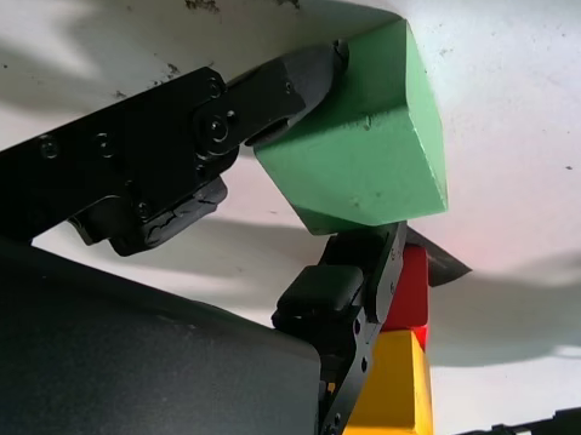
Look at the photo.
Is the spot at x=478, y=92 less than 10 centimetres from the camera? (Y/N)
N
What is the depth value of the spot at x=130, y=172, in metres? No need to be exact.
0.08 metres
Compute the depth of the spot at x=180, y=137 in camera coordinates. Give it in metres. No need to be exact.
0.09 metres
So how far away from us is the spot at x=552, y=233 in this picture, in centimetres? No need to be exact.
23 centimetres
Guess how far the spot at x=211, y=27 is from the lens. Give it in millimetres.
163 millimetres
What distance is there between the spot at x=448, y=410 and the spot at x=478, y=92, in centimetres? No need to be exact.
34 centimetres
